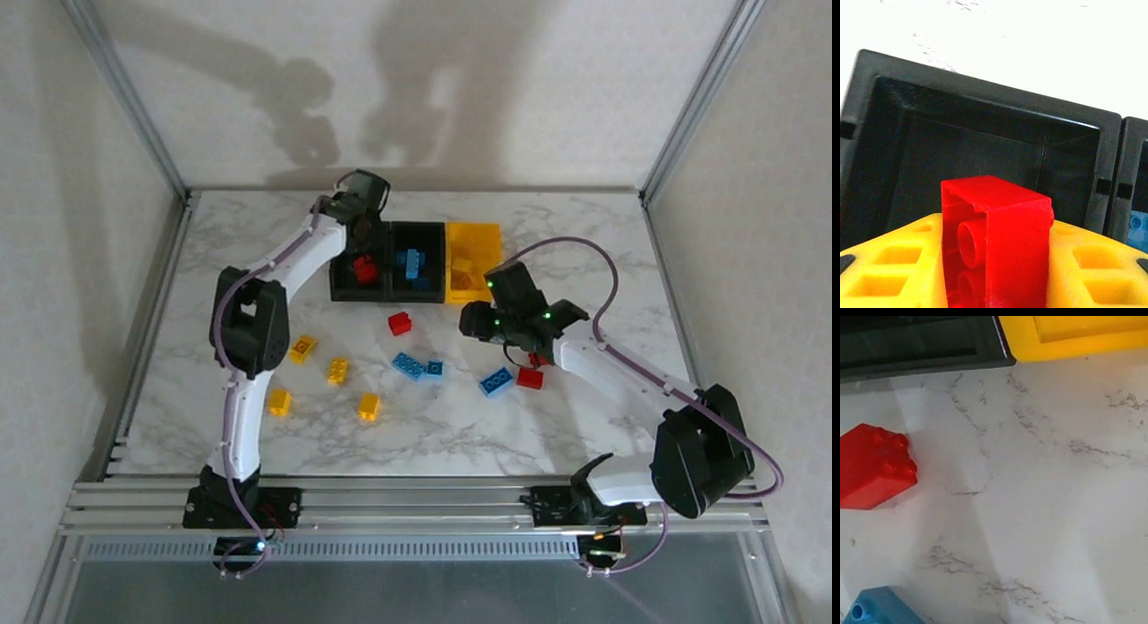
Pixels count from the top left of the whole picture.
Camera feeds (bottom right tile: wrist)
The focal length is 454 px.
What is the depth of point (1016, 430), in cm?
23.5
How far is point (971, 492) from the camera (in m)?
0.242
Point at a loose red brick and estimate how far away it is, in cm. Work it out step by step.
Location: (863, 464)
Edges: (853, 428), (877, 505)
Apparent size = sqrt((877 - 853)**2 + (505 - 428)**2) = 81 px
Actual size ~ 4.4 cm
Distance from the camera = focal length * actual size / apparent size = 454 * 4.4 / 81 = 24.7 cm
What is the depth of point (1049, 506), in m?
0.226
